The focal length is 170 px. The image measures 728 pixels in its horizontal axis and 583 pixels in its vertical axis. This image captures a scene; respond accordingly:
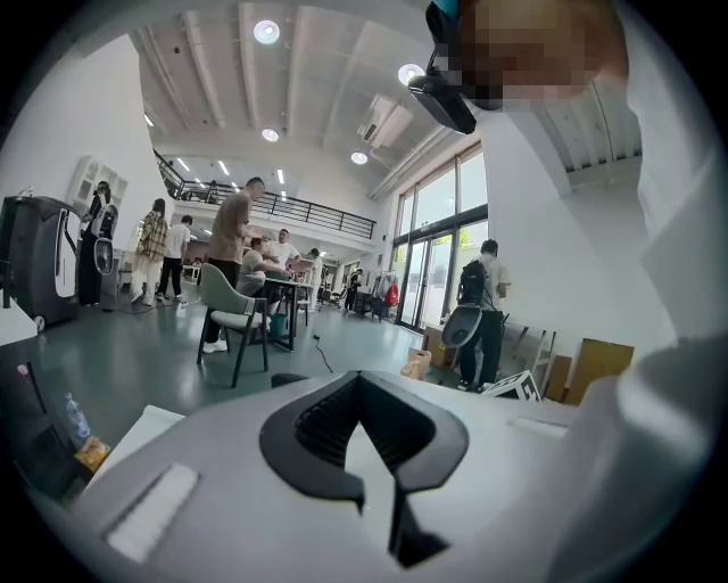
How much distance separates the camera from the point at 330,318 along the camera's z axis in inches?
165.31

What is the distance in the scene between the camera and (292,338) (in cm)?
177.7

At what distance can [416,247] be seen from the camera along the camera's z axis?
4622 mm

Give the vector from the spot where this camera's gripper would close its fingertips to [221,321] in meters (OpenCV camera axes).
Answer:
(-0.977, 0.169, 0.891)

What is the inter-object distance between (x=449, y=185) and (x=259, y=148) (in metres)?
6.785

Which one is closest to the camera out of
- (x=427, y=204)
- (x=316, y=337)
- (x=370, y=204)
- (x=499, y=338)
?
(x=499, y=338)

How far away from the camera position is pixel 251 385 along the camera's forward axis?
101.0 cm

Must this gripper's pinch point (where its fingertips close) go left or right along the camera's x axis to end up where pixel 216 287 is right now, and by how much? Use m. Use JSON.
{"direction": "left", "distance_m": 0.885}

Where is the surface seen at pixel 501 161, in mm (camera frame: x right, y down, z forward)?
(2443, -2237, 2062)

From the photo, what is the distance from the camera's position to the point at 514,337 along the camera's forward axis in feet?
4.997

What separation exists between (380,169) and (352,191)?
1.441m

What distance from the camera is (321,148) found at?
5.603 m

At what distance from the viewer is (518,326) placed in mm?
1513

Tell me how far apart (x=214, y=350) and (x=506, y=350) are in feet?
10.071

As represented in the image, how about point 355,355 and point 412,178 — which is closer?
point 355,355

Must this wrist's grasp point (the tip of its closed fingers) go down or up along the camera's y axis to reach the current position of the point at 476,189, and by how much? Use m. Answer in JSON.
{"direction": "up", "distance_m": 2.182}

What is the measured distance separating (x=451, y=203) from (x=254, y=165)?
7.239 m

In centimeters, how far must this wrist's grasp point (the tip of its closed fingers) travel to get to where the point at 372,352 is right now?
236.0

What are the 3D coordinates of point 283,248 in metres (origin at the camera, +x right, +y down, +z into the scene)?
(-1.322, -0.712, 2.796)

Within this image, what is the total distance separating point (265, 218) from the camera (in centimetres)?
512.3

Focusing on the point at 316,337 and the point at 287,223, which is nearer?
the point at 316,337

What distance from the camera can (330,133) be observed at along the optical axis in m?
4.708

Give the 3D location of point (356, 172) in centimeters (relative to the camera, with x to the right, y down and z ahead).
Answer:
(-14.6, -480.9, 625.1)

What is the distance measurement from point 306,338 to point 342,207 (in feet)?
18.356

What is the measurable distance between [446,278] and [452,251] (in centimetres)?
59.6

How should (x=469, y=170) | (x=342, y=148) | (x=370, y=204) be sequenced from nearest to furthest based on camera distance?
(x=469, y=170) → (x=342, y=148) → (x=370, y=204)

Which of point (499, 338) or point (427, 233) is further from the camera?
point (427, 233)
